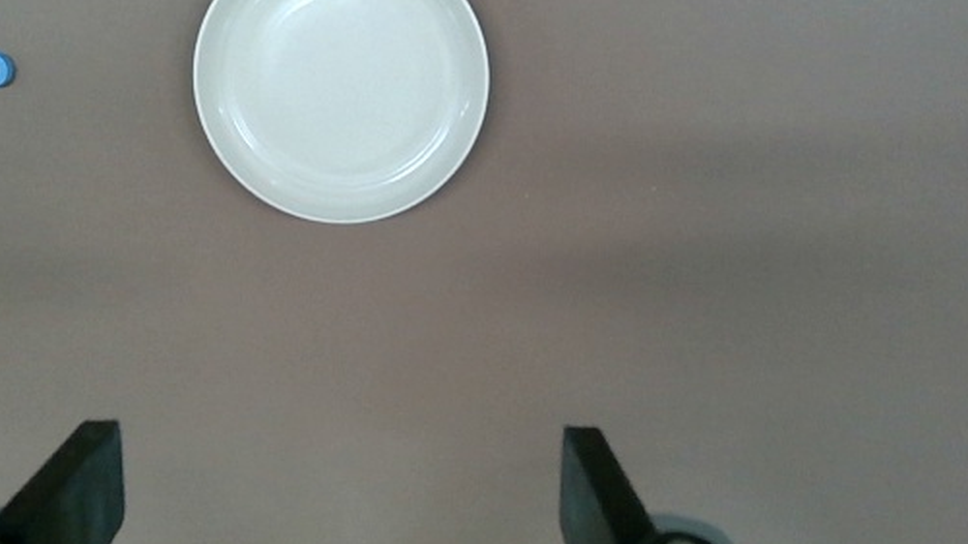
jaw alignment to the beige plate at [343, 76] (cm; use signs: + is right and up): (-2.3, 8.2)
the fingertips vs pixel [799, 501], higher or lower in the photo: higher
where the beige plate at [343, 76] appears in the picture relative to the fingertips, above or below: above
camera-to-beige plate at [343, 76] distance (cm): 52.3
